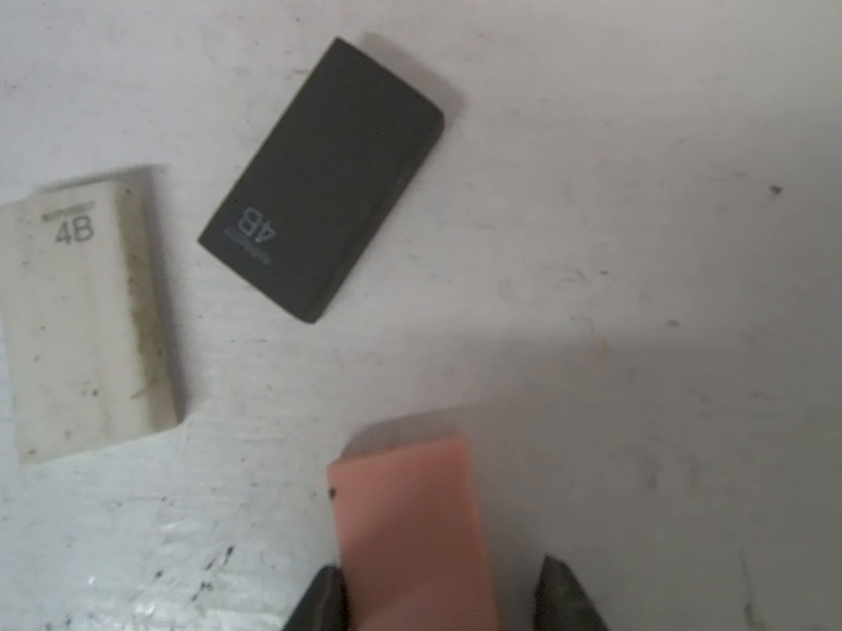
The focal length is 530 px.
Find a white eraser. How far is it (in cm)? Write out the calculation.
Location: (92, 391)
Edges: (57, 191), (100, 447)
Span in the image = √((100 - 57)² + (447 - 191)²) = 260 px
Actual span ≈ 4.4 cm
Distance = focal length × actual span / span in the image = 530 × 4.4 / 260 = 9.0 cm
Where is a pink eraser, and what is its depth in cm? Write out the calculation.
Location: (426, 629)
Edges: (349, 605), (491, 580)
Span in the image = √((491 - 349)² + (605 - 580)²) = 144 px
Actual span ≈ 2.4 cm
Distance = focal length × actual span / span in the image = 530 × 2.4 / 144 = 8.8 cm
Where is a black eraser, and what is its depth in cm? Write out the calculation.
Location: (296, 222)
Edges: (253, 285), (396, 75)
Span in the image = √((396 - 253)² + (285 - 75)²) = 254 px
Actual span ≈ 4.4 cm
Distance = focal length × actual span / span in the image = 530 × 4.4 / 254 = 9.2 cm
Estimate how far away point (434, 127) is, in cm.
9.8
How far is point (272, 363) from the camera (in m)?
0.103
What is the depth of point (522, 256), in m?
0.103
